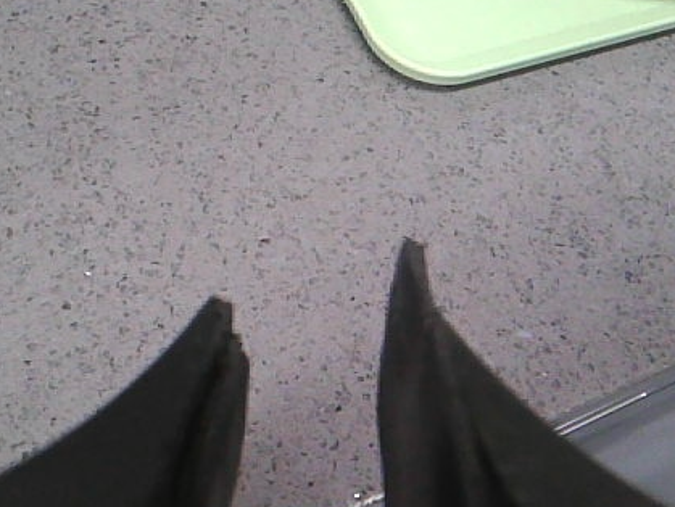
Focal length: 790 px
Input: Length of the straight line joining point (572, 412) and point (279, 288)?
(a) 63 millimetres
(b) 194 millimetres
(c) 36 millimetres
(d) 111 millimetres
Output: (d)
Input: Which is nearer in depth, point (248, 155) or point (136, 416)?
(a) point (136, 416)
(b) point (248, 155)
Output: (a)
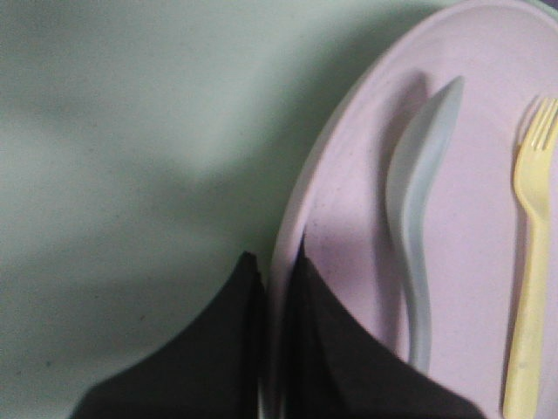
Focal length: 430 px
Input: Length of the straight line joining point (415, 360) and point (259, 65)?
(a) 133 millimetres
(b) 202 millimetres
Output: (a)
Input: Which is nearer in depth, point (258, 352) or point (406, 278)?
(a) point (406, 278)
(b) point (258, 352)
Output: (b)
